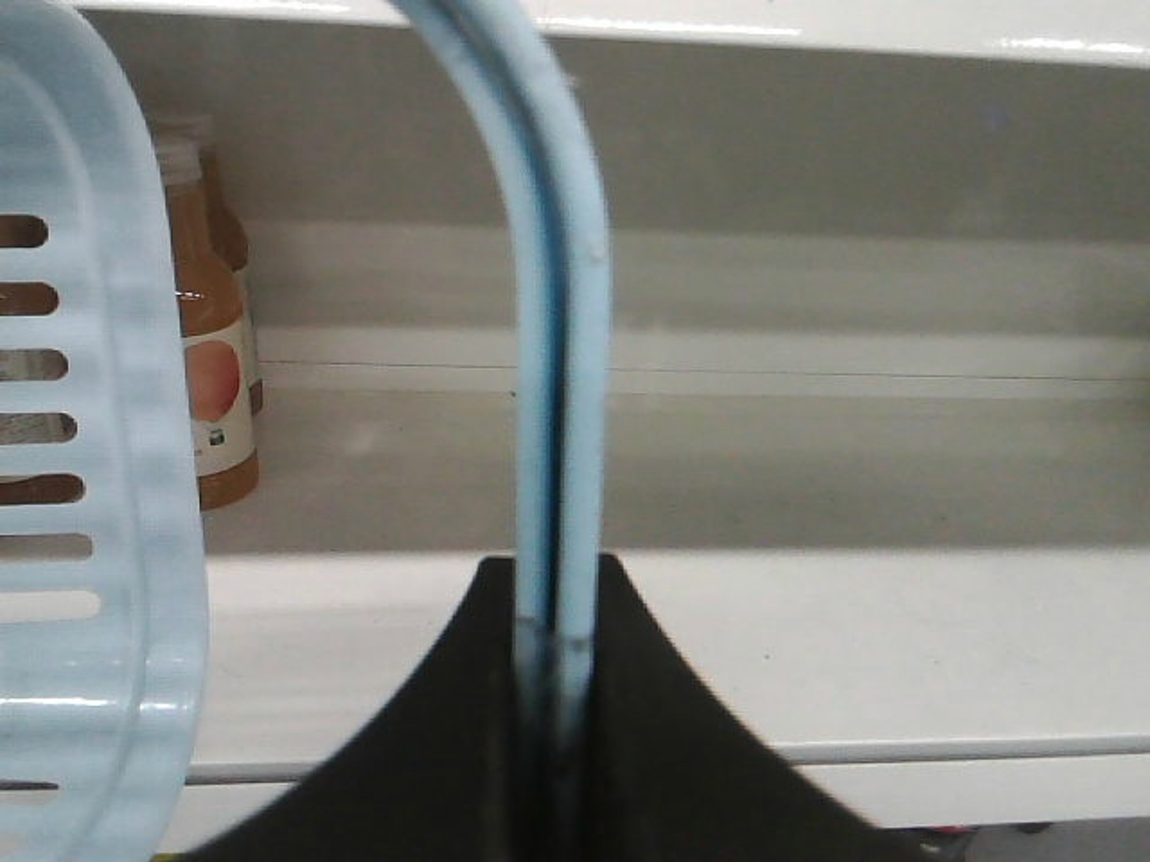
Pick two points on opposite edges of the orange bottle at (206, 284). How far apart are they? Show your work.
True span ≈ 20.9 cm
Endpoints: (188, 141), (233, 499)
Span in the image = √((233 − 188)² + (499 − 141)²) = 361 px
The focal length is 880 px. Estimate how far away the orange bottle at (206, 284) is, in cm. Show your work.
Distance from the camera = focal length × true span ÷ span in the image = 880 × 20.9 ÷ 361 = 50.9 cm
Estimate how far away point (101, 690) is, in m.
0.218
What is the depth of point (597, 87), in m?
0.557
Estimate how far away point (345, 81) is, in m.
0.568
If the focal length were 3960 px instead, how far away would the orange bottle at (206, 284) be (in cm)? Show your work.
Distance from the camera = focal length × true span ÷ span in the image = 3960 × 20.9 ÷ 361 = 229.3 cm
